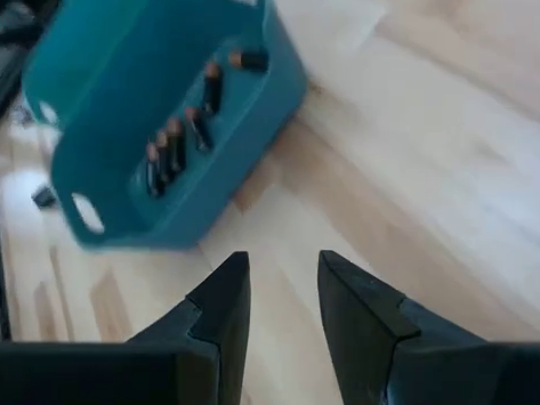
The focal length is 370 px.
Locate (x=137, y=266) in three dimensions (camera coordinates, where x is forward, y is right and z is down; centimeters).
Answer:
(32.1, -11.7, 5.7)

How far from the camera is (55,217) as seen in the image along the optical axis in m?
0.427

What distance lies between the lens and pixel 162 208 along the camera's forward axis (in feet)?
1.045

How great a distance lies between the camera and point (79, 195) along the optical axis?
0.958 ft

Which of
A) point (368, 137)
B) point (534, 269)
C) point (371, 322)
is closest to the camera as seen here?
point (371, 322)

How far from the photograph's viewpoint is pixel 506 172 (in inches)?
7.48

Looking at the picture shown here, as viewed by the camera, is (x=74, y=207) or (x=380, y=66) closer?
(x=380, y=66)

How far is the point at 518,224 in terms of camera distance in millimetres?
181

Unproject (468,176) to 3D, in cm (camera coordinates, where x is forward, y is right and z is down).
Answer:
(19.9, 10.2, -1.3)

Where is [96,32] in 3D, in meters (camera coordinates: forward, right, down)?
(0.416, -0.201, -0.196)

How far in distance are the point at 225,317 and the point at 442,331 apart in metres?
0.037

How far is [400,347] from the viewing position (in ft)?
0.193

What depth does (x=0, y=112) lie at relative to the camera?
0.636 meters

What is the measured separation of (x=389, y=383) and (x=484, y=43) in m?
0.218

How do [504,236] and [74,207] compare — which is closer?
[504,236]

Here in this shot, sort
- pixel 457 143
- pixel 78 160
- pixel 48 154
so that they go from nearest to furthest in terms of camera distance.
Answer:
pixel 457 143 → pixel 78 160 → pixel 48 154

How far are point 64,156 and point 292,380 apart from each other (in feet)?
0.816

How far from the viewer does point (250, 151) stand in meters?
0.257

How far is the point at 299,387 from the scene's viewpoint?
213 millimetres

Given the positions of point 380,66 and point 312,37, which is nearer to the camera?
point 380,66

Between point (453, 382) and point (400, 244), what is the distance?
0.169 metres

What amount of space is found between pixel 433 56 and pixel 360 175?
0.082m

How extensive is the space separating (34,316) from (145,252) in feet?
0.611
